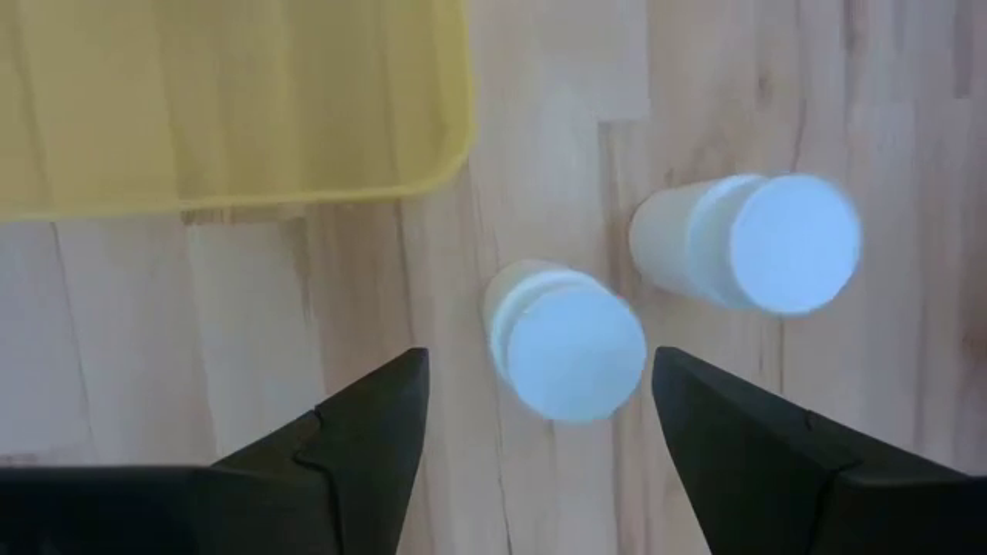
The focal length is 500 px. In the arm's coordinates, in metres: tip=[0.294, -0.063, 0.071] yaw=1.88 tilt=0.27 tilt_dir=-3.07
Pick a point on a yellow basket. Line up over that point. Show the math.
Yellow basket: pixel (187, 105)
Spot straight below the gripper: (535, 351)
Error right in the image ≈ -0.116 m
Error up in the image ≈ 0.074 m
Image right, in the arm's axes = (cos(yaw), sin(yaw)) = (cos(1.88), sin(1.88)) = (-0.304, 0.953)
Image up, in the arm's axes = (-sin(yaw), cos(yaw)) = (-0.953, -0.304)
Move = error right * image right + error up * image up = -0.116 * (-0.304, 0.953) + 0.074 * (-0.953, -0.304) = (-0.035, -0.133) m
Target = tip + move = (0.294, -0.063) + (-0.035, -0.133) = (0.259, -0.196) m
Distance to move = sqrt((-0.035)^2 + (-0.133)^2) = 0.138 m
Already lined up (within 0.02 m)? 0.138 >= 0.02, so no
